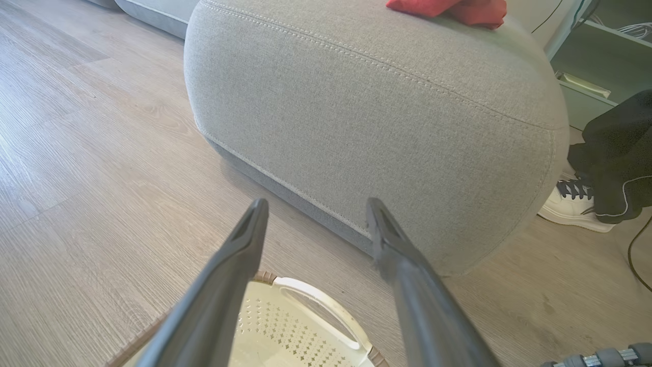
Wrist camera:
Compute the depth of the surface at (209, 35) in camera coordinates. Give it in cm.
35.2 cm, roughly.
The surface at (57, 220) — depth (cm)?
It's about 42.2 cm away.
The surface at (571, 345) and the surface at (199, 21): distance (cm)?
About 81.9 cm.
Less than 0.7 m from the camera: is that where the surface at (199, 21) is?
yes
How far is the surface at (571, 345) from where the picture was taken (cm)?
The surface at (571, 345) sits about 41.6 cm away.
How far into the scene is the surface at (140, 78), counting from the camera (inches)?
32.2 in.
